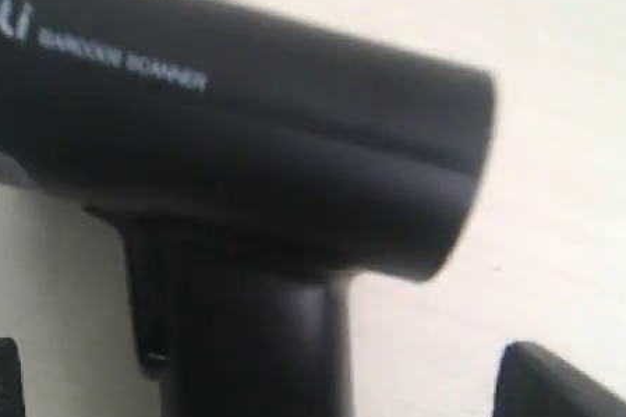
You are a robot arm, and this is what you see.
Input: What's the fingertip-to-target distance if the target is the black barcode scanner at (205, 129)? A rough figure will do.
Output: 5 centimeters.
